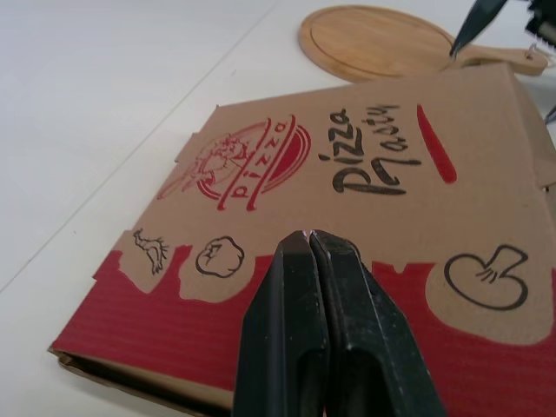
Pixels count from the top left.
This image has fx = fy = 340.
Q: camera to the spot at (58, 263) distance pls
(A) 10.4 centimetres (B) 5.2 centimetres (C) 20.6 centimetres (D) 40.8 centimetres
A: (C) 20.6 centimetres
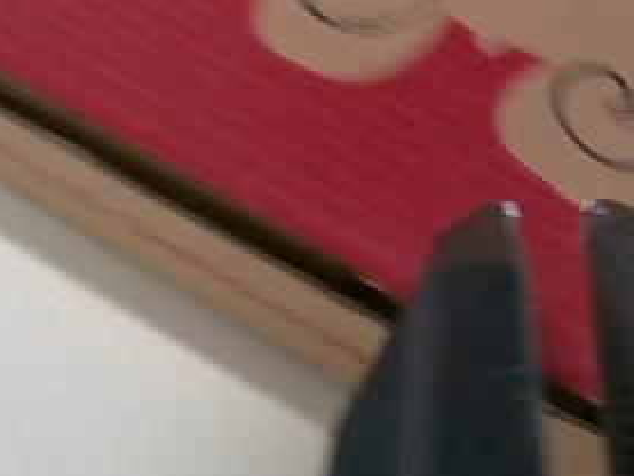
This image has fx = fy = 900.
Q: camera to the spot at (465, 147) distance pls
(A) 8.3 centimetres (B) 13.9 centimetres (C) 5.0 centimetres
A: (B) 13.9 centimetres
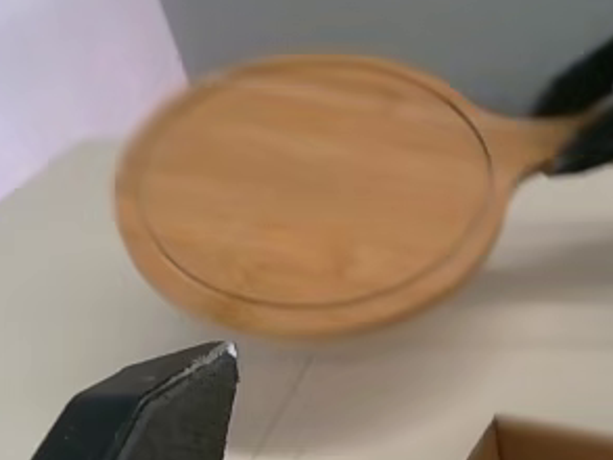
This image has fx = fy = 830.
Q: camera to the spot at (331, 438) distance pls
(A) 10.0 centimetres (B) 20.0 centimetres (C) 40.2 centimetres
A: (C) 40.2 centimetres
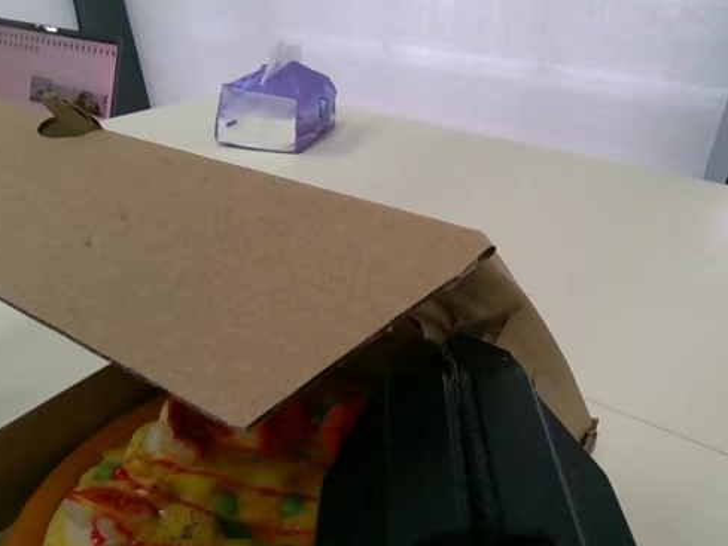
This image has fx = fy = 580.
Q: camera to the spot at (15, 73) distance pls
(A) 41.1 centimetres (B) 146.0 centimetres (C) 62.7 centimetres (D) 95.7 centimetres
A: (D) 95.7 centimetres
